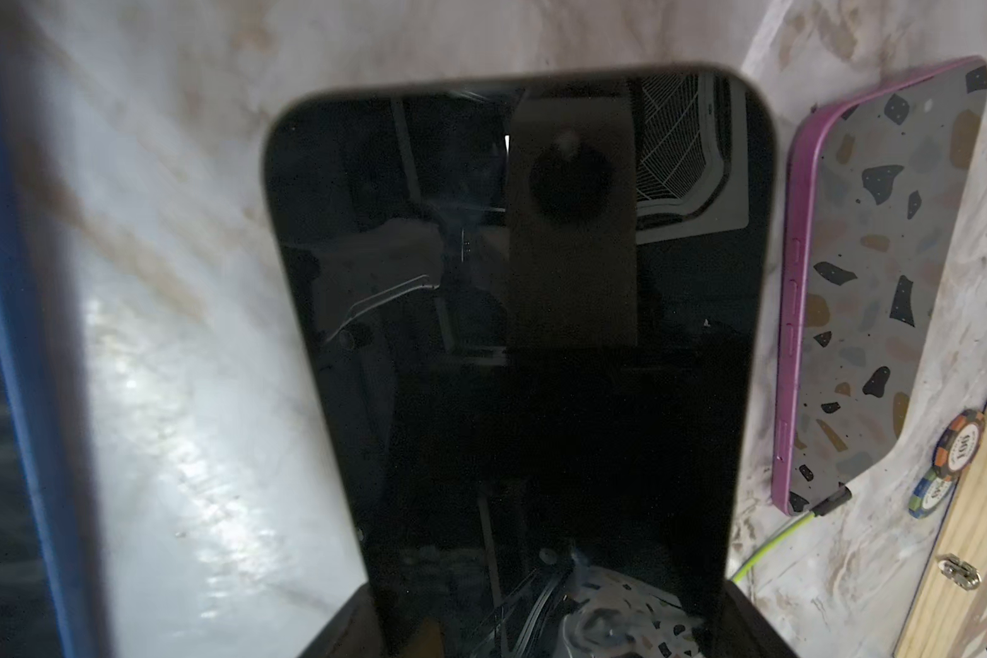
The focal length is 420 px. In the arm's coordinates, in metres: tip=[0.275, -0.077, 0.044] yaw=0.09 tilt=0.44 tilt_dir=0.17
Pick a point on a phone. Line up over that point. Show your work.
Phone: pixel (882, 150)
Where the gripper would land: (553, 605)
Gap right in the picture ≈ 0.113 m
Gap up in the picture ≈ 0.086 m
Picture right, in the arm's axes = (cos(yaw), sin(yaw)) = (cos(0.09), sin(0.09)) = (0.996, 0.090)
Picture up, in the arm's axes = (-sin(yaw), cos(yaw)) = (-0.090, 0.996)
Move = gap right · picture right + gap up · picture up = 0.113 · (0.996, 0.090) + 0.086 · (-0.090, 0.996) = (0.105, 0.096) m
Target = tip + move = (0.275, -0.077) + (0.105, 0.096) = (0.380, 0.019) m
Distance to move = √(0.105² + 0.096²) = 0.142 m
Lined up already (within 0.02 m)? 0.142 ≥ 0.02, so no
